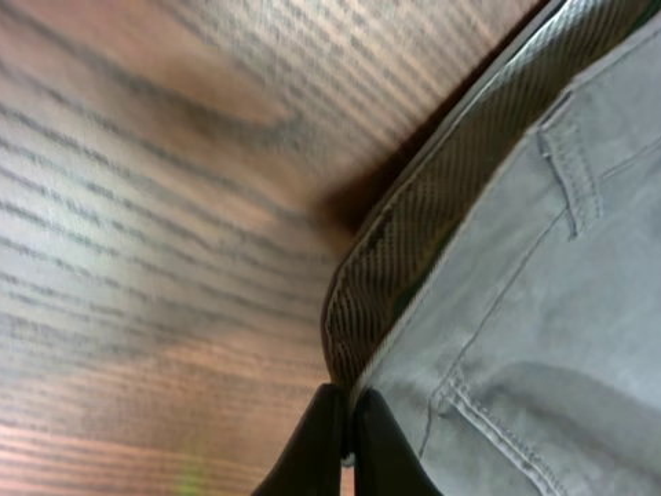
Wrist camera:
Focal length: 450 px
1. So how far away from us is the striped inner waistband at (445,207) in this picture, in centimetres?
roughly 11.6 cm
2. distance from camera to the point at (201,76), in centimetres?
roughly 9.2 cm
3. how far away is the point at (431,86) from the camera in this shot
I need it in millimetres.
roughly 106 mm
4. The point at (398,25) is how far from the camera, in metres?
roughly 0.096 m
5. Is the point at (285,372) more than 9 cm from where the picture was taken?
yes
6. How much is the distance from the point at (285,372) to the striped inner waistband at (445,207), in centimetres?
roughly 7.8 cm
